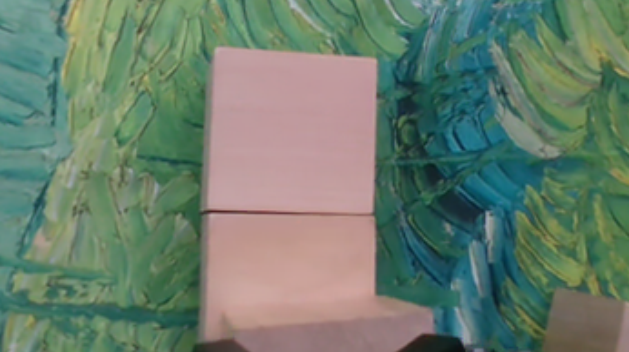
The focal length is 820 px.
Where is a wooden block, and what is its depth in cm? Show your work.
Location: (291, 100)
Edges: (205, 128), (374, 136)
Apparent size = sqrt((374 - 205)^2 + (136 - 128)^2) = 169 px
Physical size ≈ 6.1 cm
Distance from the camera = focal length * physical size / apparent size = 820 * 6.1 / 169 = 29.6 cm
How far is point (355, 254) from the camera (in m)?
0.296
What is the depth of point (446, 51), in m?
0.370
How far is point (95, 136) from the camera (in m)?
0.334
